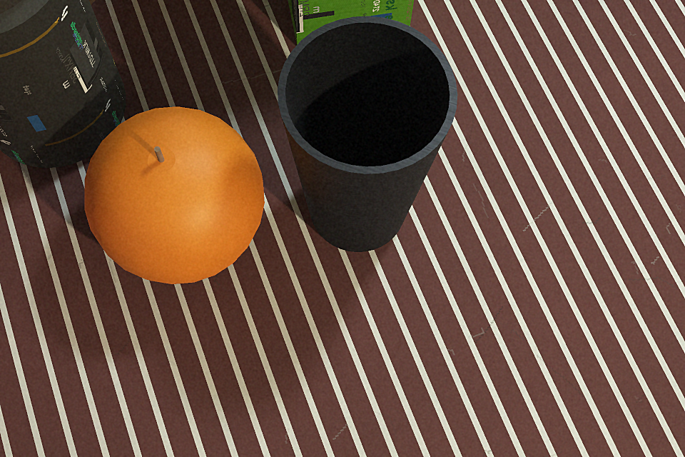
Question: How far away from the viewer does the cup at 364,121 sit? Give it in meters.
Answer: 0.410 metres

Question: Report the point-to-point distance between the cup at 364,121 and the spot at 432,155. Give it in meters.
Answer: 0.081 metres

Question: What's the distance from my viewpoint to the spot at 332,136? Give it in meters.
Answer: 0.415 metres

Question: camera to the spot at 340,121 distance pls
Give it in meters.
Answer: 0.408 metres

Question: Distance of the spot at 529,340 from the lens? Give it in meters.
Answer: 0.419 metres

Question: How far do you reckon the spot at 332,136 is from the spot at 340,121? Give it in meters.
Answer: 0.011 metres

